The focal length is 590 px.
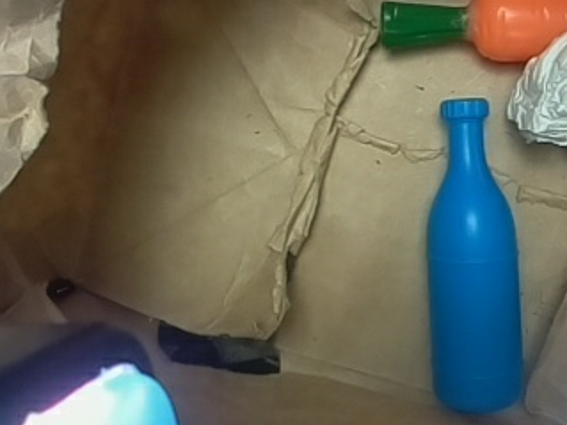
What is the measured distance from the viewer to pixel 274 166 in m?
0.23

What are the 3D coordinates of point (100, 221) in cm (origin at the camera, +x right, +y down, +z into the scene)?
(-7.5, 0.4, 25.0)

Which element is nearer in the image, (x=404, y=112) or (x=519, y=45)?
(x=519, y=45)

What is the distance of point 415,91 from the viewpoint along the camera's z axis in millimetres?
223

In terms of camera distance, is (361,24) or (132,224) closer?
(361,24)

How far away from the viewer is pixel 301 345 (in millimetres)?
242

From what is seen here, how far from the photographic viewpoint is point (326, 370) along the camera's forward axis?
241 millimetres

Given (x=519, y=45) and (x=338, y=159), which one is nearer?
(x=519, y=45)

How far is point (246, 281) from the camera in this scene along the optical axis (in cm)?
23.6

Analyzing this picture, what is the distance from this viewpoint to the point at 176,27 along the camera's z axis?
234mm

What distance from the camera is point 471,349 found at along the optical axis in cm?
20.4

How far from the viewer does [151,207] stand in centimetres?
24.5

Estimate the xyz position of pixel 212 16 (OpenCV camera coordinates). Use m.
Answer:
(-0.029, -0.077, 0.230)

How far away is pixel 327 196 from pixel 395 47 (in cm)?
6.4

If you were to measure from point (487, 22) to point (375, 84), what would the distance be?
51mm

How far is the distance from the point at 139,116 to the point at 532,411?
19.2 cm

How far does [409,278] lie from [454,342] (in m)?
0.03

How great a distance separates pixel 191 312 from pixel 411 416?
0.09 meters

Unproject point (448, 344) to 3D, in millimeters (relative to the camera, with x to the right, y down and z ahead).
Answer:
(59, 47, 209)

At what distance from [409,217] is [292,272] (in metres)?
0.05

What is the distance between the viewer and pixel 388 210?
0.23 meters
